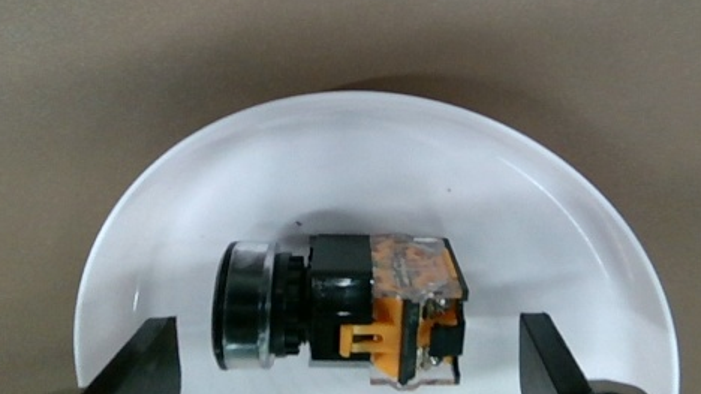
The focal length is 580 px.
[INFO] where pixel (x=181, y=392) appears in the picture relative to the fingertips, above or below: below
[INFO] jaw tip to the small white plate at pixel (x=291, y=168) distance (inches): 1.9
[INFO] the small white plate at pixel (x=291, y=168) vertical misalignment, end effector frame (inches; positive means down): -1.6
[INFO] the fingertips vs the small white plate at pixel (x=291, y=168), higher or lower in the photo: lower
